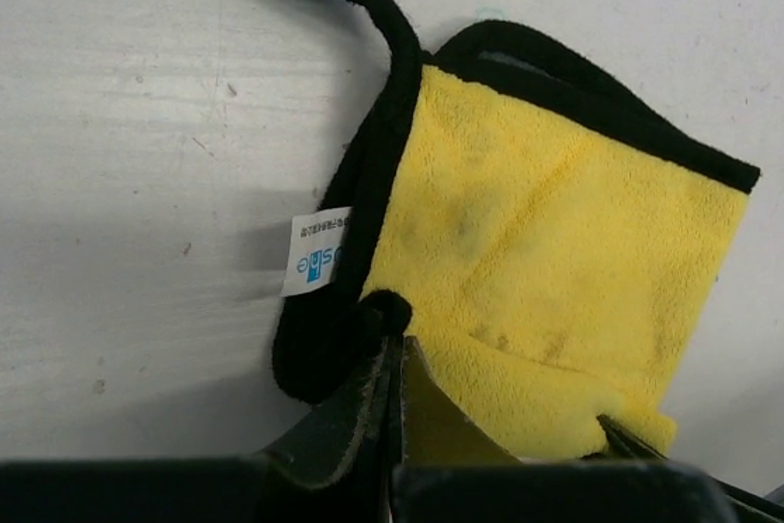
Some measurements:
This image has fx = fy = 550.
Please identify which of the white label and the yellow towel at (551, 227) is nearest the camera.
The white label.
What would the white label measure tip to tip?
0.021 m.
